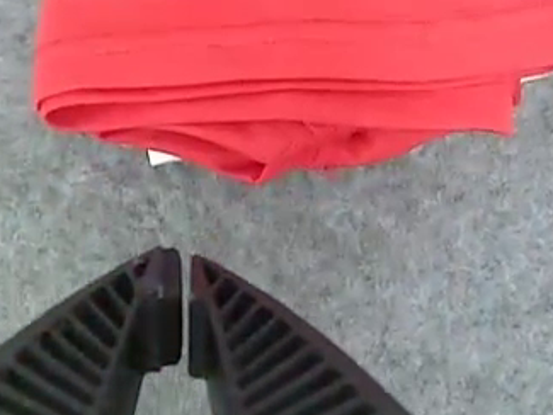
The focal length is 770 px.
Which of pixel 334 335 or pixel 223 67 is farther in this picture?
pixel 334 335

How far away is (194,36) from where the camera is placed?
0.201m

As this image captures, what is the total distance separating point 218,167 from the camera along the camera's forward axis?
22.5cm

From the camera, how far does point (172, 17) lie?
204 mm

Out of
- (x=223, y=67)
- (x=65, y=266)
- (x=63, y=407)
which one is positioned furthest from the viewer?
(x=65, y=266)

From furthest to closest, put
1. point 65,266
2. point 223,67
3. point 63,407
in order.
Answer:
point 65,266
point 223,67
point 63,407

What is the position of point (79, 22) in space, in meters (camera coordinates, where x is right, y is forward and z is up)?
(-0.053, 0.203, 0.050)

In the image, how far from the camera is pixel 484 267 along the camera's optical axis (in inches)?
11.15

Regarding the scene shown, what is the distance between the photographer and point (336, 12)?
20.7cm

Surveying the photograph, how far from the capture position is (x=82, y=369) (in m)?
0.104

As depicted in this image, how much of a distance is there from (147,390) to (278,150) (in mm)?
107

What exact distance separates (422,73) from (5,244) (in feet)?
0.508

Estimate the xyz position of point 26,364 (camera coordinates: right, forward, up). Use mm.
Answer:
(-34, 104, -21)

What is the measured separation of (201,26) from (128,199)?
0.089 metres

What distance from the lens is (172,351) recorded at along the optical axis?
0.429 ft

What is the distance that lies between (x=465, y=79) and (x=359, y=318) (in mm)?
102

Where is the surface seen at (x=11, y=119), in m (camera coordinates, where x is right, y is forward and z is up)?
(-0.096, 0.270, 0.031)

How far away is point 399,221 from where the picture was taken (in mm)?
282

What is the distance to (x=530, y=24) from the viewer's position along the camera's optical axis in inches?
8.50

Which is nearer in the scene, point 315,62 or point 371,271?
point 315,62

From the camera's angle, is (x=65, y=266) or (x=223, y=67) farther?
(x=65, y=266)

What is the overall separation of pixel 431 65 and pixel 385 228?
0.282 feet

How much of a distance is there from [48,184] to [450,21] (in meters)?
0.148
